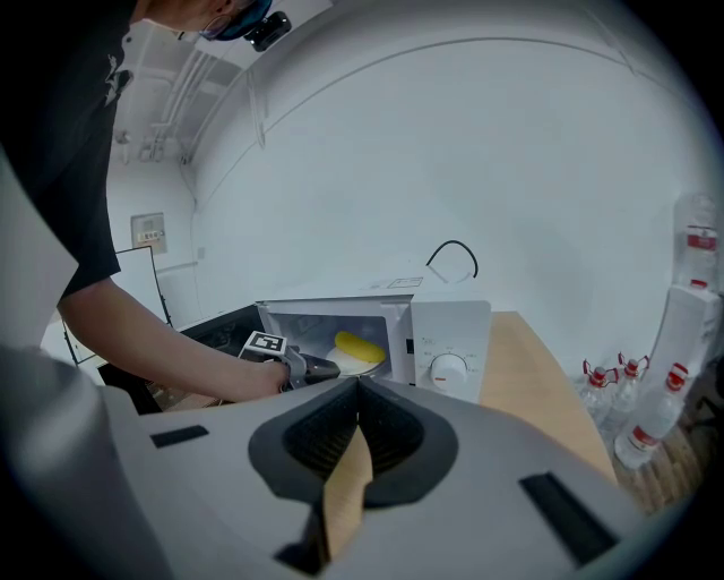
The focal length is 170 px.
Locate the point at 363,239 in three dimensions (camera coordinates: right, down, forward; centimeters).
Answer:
(0.8, -23.0, 75.5)

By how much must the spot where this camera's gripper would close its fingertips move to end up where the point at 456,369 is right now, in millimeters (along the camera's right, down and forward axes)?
(101, 26, 42)

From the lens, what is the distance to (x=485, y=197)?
19.83 inches

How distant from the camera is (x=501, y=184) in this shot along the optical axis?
46.2cm

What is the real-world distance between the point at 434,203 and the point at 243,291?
157.2 cm

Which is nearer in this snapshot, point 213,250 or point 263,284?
point 263,284

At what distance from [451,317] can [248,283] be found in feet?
5.03

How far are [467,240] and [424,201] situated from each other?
22.6 cm

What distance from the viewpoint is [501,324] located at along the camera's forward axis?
49.6cm

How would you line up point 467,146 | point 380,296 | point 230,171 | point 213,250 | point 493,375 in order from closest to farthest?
point 380,296
point 493,375
point 467,146
point 230,171
point 213,250

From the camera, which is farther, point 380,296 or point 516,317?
point 516,317

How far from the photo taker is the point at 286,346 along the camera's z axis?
26.4 cm

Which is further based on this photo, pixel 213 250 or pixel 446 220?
pixel 213 250

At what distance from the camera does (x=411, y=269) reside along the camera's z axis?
69.8 centimetres

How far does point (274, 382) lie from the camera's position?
199 millimetres

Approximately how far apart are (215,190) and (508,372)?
7.739 feet

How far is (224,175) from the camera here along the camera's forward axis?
44.56 inches

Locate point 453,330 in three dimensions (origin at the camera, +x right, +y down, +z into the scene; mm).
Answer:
(88, 39, 152)

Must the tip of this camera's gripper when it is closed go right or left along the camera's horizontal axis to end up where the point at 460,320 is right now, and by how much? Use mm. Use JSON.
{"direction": "right", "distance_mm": 100}

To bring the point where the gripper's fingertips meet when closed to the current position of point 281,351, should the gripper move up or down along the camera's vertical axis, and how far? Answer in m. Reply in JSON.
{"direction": "down", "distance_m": 0.042}

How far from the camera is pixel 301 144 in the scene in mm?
755

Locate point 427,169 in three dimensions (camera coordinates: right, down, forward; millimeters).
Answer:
(255, -473, 563)

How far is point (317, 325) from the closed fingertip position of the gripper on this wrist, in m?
0.43

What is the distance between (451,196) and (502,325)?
503 mm

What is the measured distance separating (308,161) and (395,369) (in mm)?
1025

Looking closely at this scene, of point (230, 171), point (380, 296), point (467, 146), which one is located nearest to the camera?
point (380, 296)

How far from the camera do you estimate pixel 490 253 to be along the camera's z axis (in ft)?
1.81
